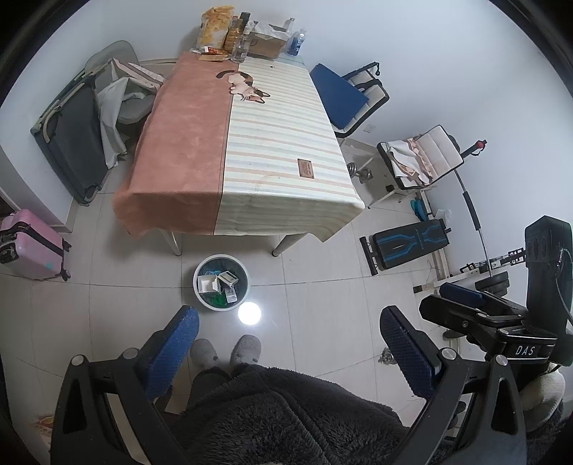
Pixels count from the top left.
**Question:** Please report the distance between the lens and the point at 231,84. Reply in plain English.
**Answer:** Somewhere near 71.0cm.

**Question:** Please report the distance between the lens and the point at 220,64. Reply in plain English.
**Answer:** Somewhere near 75.5cm.

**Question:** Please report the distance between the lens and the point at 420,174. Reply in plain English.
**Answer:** Somewhere near 146.1cm.

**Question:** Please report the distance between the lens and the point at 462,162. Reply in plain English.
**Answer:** Somewhere near 130.2cm.

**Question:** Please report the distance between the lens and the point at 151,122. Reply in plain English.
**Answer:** Somewhere near 52.1cm.

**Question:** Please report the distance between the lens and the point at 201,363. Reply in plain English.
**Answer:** Somewhere near 87.5cm.

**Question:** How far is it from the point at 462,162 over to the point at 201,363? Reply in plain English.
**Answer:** Just about 226.3cm.

